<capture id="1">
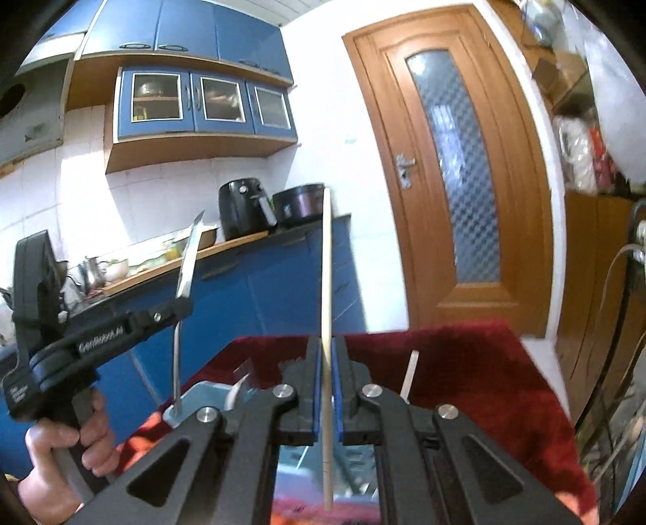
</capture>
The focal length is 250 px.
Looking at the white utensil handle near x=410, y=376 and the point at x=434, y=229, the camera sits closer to the white utensil handle near x=410, y=376.
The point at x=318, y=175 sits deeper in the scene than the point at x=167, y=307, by 1246mm.
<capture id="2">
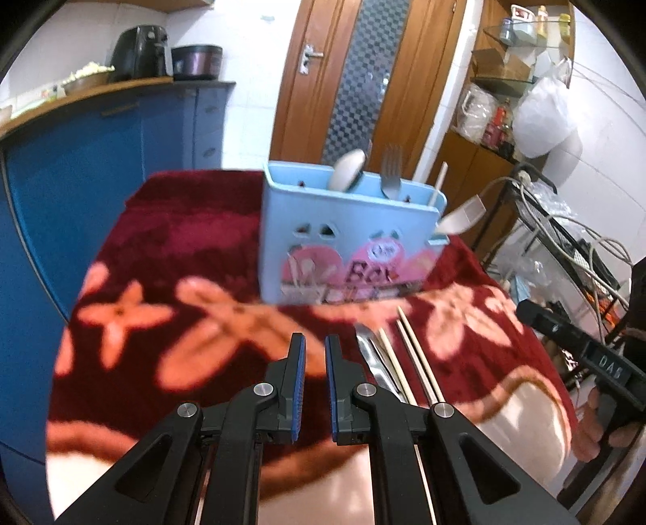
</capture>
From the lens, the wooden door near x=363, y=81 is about 1010mm away.
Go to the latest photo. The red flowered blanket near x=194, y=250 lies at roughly 252mm from the camera.
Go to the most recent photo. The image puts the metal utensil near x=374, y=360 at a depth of 197mm.
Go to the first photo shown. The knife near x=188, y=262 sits 205mm from the camera.
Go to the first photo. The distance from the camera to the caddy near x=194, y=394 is 195mm.
